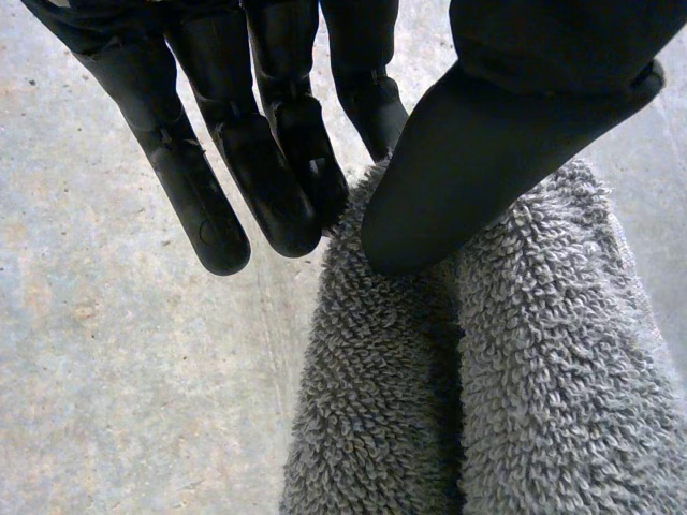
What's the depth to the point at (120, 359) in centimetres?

~57.7 cm

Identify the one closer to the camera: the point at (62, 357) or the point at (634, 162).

The point at (62, 357)

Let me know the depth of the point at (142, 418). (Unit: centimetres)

~57.5 cm

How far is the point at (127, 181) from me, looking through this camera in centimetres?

~61.7 cm

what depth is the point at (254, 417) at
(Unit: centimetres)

~63.0 cm

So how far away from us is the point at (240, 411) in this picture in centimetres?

~62.5 cm

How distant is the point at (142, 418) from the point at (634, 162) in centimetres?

~117.2 cm

